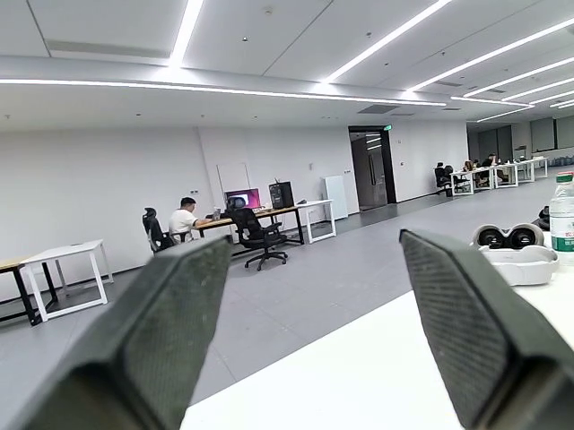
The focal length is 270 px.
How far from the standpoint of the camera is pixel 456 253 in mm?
68

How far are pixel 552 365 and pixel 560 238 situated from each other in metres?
0.906

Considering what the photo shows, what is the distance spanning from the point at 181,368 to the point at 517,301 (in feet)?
0.255

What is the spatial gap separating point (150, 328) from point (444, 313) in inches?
2.77

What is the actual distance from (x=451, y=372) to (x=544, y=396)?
0.025 m

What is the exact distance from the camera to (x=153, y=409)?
2.28 inches

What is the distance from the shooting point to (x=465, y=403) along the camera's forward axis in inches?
2.50

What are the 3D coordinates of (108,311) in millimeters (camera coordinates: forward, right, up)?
(57, -41, -17)

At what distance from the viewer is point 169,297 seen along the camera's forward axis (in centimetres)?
6.3

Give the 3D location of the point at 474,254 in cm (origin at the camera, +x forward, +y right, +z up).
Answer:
(6.8, 4.3, -0.7)

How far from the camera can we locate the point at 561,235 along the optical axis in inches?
27.39

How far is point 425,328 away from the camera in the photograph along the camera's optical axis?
84 millimetres

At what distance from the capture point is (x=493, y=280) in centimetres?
6.1

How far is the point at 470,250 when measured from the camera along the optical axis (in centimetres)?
6.9

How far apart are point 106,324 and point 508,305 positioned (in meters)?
0.082

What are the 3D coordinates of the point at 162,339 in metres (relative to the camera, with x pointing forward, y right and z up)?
(0.061, -0.031, -0.025)

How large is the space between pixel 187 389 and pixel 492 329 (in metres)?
0.072

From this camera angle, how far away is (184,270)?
6.8cm
